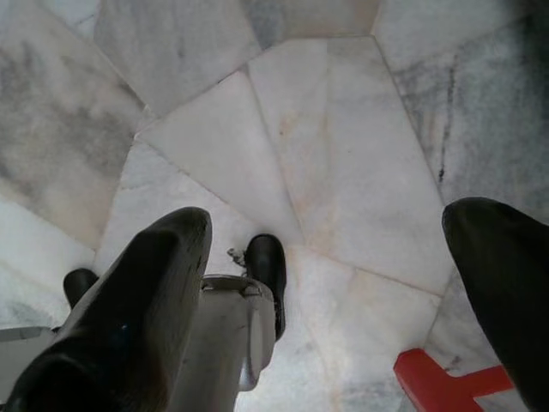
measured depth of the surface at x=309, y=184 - 0.645 meters
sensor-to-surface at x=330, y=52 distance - 0.630 meters
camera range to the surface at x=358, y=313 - 0.648 meters
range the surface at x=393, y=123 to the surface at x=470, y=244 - 0.595 meters
